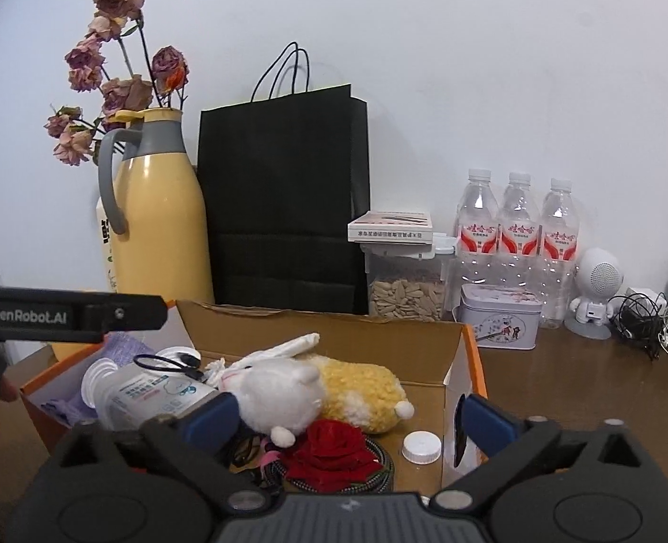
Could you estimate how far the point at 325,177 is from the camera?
0.440m

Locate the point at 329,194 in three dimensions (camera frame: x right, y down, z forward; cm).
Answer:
(-0.7, -9.8, 44.3)

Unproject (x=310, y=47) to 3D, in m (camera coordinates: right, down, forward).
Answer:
(-0.043, -0.382, 0.511)

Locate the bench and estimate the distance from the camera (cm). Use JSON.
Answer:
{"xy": [588, 397], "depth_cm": 27.8}

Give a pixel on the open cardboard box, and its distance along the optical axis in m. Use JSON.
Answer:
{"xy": [332, 331], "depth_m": 0.338}

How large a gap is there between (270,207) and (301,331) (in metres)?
0.206

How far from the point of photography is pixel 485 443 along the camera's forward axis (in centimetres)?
10.0

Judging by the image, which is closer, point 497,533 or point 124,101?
point 497,533

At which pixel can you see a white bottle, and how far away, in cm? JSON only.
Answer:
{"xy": [156, 393], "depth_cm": 19.5}

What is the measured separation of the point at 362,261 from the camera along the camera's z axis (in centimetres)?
46.0

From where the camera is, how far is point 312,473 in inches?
7.04

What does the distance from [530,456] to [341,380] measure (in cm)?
18.7

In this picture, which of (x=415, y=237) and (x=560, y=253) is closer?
(x=415, y=237)

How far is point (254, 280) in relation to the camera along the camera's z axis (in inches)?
19.93

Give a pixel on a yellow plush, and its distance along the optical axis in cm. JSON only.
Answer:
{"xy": [365, 388], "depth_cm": 23.6}

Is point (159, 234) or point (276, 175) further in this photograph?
point (276, 175)

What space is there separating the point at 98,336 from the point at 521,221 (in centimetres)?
48.8

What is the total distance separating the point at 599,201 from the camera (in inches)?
17.14

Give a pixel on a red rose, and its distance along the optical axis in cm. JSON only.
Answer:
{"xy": [337, 454], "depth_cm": 18.2}

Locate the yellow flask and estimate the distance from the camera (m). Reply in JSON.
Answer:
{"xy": [161, 227], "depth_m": 0.383}

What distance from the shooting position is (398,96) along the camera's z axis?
1.628 feet

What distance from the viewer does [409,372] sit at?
1.073ft
